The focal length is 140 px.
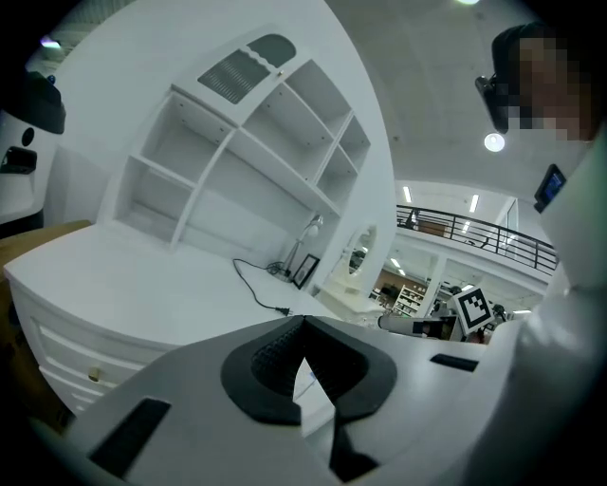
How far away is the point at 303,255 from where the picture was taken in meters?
0.94

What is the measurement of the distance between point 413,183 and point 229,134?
19.281ft

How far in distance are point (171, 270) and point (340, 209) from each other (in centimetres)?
86.0

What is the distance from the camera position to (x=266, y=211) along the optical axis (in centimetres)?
80.5

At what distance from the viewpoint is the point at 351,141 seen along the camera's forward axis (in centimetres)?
91.8

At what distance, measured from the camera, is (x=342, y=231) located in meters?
1.28

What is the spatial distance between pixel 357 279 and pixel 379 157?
1.48 meters

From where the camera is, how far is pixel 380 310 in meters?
1.39

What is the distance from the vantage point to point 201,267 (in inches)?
17.85

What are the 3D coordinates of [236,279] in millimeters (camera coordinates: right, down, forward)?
(-256, 139, 521)

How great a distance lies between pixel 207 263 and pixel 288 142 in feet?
2.58

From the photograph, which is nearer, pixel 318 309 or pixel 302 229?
pixel 318 309

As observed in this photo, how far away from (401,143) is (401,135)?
285mm

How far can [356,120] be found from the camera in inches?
28.46

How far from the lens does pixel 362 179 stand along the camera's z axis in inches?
49.83

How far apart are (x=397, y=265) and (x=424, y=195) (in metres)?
2.90

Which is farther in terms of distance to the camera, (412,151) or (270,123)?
(412,151)

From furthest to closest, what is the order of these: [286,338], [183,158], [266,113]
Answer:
1. [266,113]
2. [183,158]
3. [286,338]

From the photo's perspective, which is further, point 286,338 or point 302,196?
point 302,196

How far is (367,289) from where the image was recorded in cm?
202.8

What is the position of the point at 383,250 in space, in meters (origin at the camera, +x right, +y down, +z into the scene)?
(1.256, 0.097, 2.038)

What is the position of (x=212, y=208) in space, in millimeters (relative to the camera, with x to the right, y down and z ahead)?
(-441, -175, 630)

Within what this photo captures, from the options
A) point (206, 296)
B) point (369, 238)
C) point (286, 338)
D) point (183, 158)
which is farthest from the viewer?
point (369, 238)
